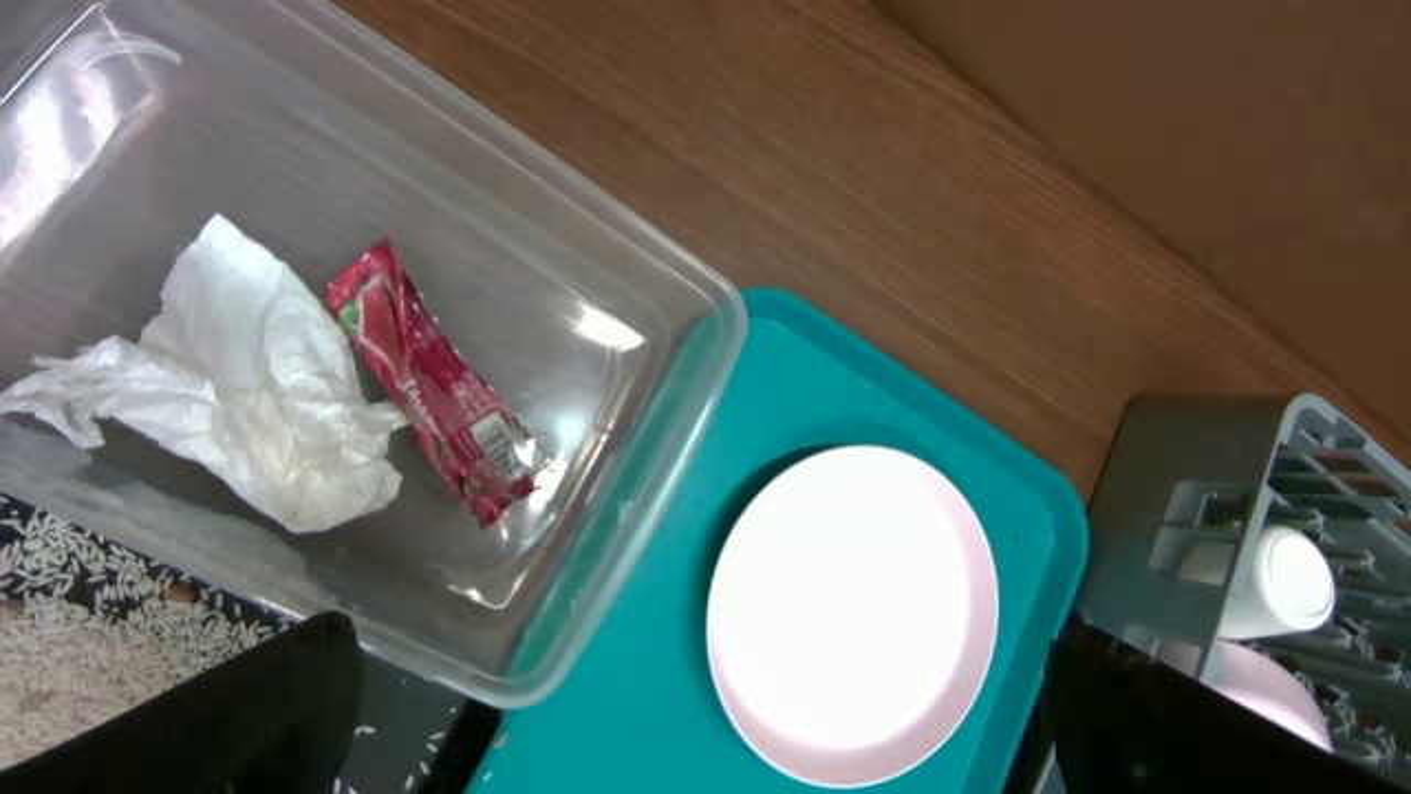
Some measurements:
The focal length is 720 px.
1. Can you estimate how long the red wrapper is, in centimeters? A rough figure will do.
Approx. 13cm
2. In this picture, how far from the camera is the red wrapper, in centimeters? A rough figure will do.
Approx. 32cm
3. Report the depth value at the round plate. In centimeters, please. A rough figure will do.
Approx. 41cm
